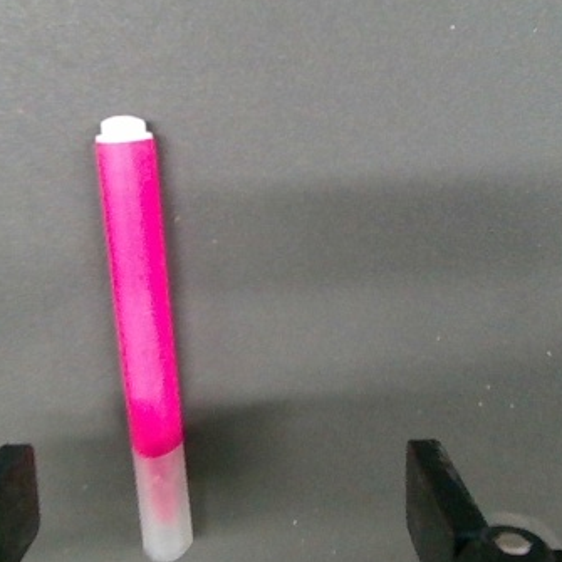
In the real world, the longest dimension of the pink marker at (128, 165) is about 0.139m.
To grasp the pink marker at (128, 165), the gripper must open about 0.015m.
